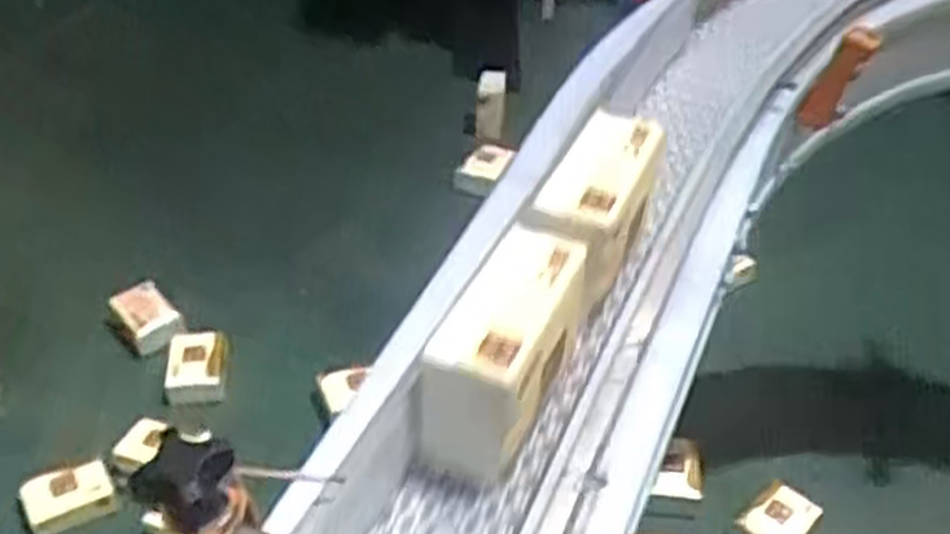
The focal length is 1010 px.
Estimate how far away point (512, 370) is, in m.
0.544
